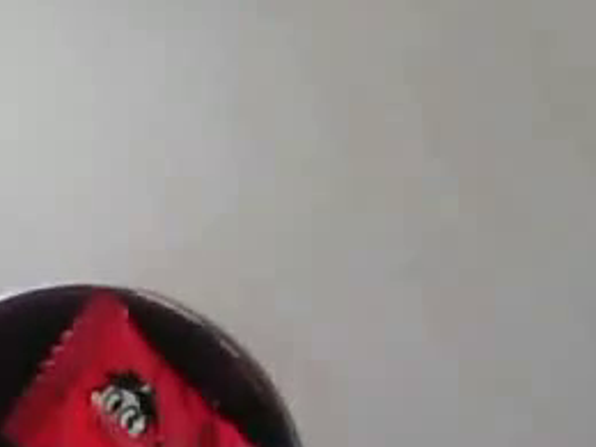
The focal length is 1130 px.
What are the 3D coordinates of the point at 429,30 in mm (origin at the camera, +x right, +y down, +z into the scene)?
(33, -49, 296)

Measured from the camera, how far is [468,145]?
0.283 m

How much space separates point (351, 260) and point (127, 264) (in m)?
0.052

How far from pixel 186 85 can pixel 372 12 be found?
0.052 m

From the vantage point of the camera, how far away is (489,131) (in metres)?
0.285

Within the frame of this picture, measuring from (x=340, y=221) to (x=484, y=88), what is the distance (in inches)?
2.06

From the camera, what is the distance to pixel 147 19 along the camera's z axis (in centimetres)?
28.8

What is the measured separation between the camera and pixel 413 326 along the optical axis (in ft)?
0.857

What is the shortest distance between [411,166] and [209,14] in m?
0.065

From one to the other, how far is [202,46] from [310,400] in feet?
0.310

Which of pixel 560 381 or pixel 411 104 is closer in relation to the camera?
pixel 560 381

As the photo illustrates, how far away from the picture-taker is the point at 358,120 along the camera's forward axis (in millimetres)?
282

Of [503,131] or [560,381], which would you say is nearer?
[560,381]

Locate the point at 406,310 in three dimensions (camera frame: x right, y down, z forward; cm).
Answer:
(2.4, 2.0, 26.3)

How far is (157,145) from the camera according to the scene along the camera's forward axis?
0.273m

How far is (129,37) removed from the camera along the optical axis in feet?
0.935

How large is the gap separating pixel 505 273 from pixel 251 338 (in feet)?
0.199

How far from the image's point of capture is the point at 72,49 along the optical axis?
0.282m

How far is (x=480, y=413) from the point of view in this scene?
10.01 inches

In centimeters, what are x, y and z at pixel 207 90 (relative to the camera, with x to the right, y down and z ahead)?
(-2.2, -3.3, 28.1)
